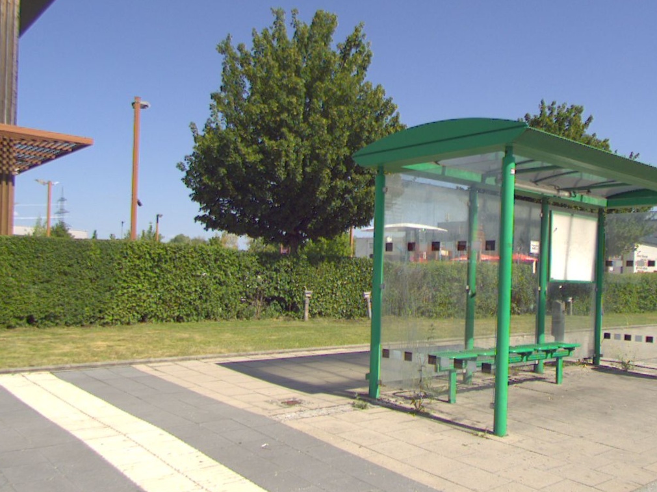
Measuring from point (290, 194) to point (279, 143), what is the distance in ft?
3.81

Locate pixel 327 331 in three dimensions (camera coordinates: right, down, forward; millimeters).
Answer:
(-22, 1430, 11122)

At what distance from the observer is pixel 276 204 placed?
13760mm

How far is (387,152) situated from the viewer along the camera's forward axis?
6212 mm

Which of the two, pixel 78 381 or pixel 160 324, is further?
pixel 160 324

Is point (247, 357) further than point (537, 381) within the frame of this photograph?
Yes

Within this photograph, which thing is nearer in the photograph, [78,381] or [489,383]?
[78,381]

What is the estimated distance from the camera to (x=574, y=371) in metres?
8.37

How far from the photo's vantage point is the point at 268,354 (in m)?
8.72

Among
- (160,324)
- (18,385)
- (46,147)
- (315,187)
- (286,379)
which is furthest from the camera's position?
(46,147)

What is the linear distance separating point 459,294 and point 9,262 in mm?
11310

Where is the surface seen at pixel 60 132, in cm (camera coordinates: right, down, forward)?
(-636, -258, 1553)

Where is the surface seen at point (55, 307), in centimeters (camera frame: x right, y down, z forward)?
(-444, 98, 1051)

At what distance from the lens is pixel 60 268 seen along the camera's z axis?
10.6 m

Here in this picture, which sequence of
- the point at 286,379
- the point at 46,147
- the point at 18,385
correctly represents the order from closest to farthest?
the point at 18,385
the point at 286,379
the point at 46,147

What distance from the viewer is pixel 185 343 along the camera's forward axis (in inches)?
359

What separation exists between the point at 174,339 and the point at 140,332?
3.40ft

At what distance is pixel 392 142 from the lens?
20.2ft

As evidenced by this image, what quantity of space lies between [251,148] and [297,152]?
92 centimetres

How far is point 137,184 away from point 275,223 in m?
6.62

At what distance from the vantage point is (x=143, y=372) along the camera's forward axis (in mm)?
7005

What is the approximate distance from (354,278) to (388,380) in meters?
7.79

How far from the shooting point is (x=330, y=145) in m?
11.8
